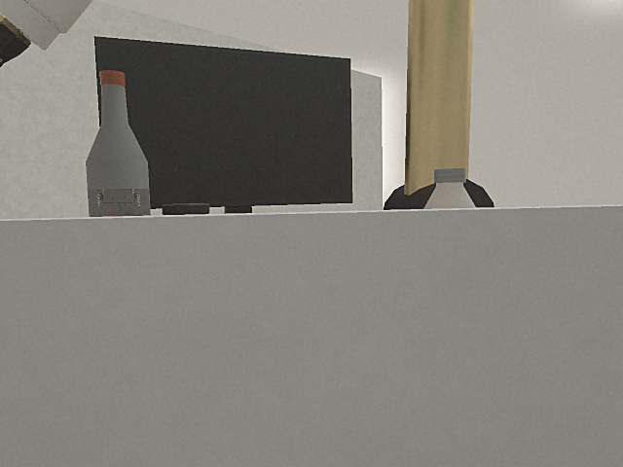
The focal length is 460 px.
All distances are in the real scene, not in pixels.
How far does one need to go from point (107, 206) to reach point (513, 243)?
503 mm

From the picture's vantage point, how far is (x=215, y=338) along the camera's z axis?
209 millimetres

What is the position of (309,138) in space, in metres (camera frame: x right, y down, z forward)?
(-0.005, -0.209, 1.005)

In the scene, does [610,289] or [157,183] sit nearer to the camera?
[610,289]

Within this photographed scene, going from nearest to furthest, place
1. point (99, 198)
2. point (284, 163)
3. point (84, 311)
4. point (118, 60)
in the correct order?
point (84, 311)
point (99, 198)
point (118, 60)
point (284, 163)

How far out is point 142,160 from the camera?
59.7 centimetres

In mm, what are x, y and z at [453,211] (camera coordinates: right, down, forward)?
(65, -10, 210)

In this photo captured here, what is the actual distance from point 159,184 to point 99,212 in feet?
1.12

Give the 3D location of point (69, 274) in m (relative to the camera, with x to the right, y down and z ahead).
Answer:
(-0.108, 0.018, 0.203)

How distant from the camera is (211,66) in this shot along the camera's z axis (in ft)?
3.03

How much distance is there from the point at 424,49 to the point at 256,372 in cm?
43.8

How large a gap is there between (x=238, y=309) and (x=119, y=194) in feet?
1.41

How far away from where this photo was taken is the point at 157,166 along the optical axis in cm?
90.2

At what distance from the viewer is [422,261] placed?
21.1 centimetres

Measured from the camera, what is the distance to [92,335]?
0.677ft

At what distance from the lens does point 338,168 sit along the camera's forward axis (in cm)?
103.3

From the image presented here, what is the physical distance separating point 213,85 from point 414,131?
0.54m

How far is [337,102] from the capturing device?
40.19 inches

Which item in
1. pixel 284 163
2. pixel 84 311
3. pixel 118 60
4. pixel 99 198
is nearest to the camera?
pixel 84 311

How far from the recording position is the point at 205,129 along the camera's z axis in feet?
3.05

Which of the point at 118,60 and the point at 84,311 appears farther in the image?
the point at 118,60

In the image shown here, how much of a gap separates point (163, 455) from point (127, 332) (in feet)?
0.20
